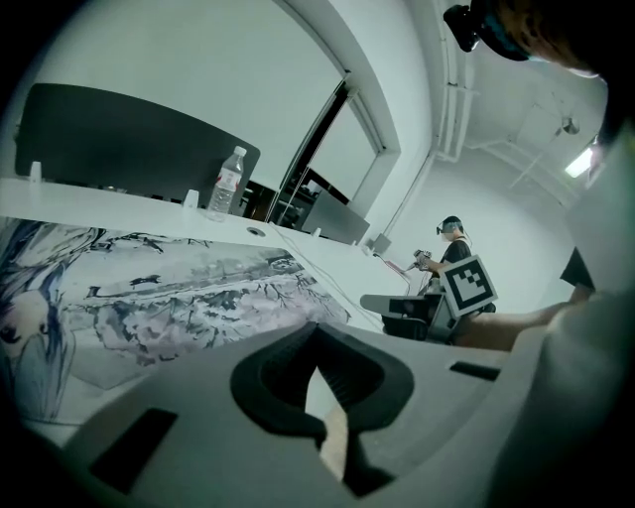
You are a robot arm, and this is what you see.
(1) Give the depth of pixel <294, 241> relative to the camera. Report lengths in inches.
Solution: 23.7
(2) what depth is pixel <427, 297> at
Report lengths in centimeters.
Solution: 16.6
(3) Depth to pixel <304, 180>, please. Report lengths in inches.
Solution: 36.7
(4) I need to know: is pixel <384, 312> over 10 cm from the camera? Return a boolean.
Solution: true
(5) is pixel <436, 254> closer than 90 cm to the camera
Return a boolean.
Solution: false
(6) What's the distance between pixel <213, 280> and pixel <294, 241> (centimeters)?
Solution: 40.2
